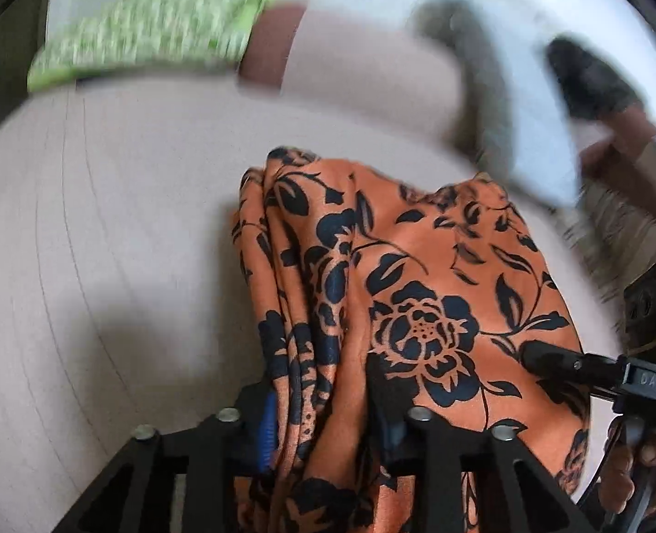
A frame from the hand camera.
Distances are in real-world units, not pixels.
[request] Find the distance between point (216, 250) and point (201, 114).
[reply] about 10.6 in
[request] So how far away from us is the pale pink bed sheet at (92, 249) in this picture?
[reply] about 6.3 in
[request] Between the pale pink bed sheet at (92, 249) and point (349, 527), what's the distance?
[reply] about 9.2 in
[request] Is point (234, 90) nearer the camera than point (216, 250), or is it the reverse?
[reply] point (216, 250)
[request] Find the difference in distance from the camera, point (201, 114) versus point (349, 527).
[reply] about 10.7 in
